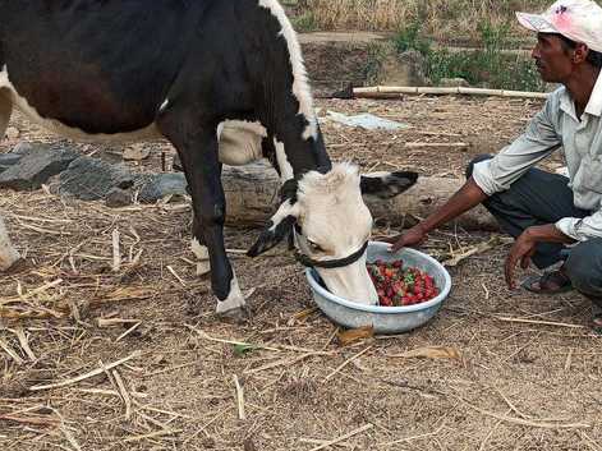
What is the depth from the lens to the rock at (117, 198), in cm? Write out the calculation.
Edge pixels: (105, 197), (132, 197)
Physical size parallel to the image plane ≈ 19.3 cm
Apparent size = 132 - 105 = 27 px
Focal length ≈ 760 px
Depth = focal length * physical size / apparent size = 760 * 19.3 / 27 = 543.3 cm
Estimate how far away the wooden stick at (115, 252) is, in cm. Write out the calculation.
Edge pixels: (116, 227), (116, 271)
Physical size parallel to the image plane ≈ 25.9 cm
Apparent size = 271 - 227 = 44 px
Depth = focal length * physical size / apparent size = 760 * 25.9 / 44 = 447.4 cm
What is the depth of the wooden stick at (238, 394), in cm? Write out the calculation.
Edge pixels: (236, 374), (243, 420)
Physical size parallel to the image plane ≈ 19.2 cm
Apparent size = sqrt((243 - 236)^2 + (420 - 374)^2) = 47 px
Depth = focal length * physical size / apparent size = 760 * 19.2 / 47 = 310.5 cm
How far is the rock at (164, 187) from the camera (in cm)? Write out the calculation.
Edge pixels: (137, 193), (186, 183)
Physical size parallel to the image plane ≈ 35.5 cm
Apparent size = sqrt((186 - 137)^2 + (193 - 183)^2) = 50 px
Depth = focal length * physical size / apparent size = 760 * 35.5 / 50 = 539.6 cm
